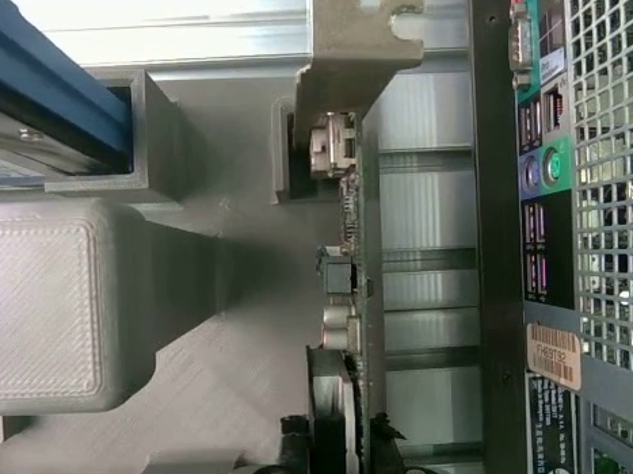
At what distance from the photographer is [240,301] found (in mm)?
210

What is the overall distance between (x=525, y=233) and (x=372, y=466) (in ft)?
0.36

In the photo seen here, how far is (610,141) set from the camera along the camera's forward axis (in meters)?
0.14

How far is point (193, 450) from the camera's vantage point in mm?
206

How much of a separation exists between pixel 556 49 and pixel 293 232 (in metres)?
0.11

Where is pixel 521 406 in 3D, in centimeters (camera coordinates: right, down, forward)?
(7.7, 6.4, 19.7)

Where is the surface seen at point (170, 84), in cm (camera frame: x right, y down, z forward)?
(-5.8, -6.0, 21.5)

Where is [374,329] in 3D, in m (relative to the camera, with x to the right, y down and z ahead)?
(0.023, 0.038, 0.214)

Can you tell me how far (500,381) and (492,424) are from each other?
17 millimetres

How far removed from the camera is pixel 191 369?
20.8cm

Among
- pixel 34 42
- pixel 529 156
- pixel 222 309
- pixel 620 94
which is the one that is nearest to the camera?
pixel 34 42

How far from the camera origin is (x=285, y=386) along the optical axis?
0.684 feet

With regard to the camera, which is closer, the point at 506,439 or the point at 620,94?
the point at 620,94

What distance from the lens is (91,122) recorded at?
0.14 metres

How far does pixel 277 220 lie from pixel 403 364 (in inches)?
3.05

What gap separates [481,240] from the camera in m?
0.20

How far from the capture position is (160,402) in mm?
207

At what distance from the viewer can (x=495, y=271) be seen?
198mm

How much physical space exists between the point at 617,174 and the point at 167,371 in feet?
0.55

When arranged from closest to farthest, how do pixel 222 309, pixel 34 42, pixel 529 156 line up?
1. pixel 34 42
2. pixel 529 156
3. pixel 222 309

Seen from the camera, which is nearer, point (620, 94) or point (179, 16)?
point (620, 94)

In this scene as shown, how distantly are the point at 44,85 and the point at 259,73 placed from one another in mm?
110

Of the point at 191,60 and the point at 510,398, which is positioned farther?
the point at 191,60
